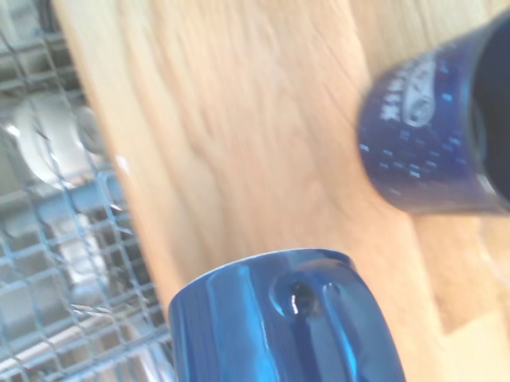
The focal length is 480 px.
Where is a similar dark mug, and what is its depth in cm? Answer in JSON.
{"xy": [434, 143], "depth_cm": 21.8}
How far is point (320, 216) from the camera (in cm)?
27.3
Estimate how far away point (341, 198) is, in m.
0.278
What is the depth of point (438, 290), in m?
0.306
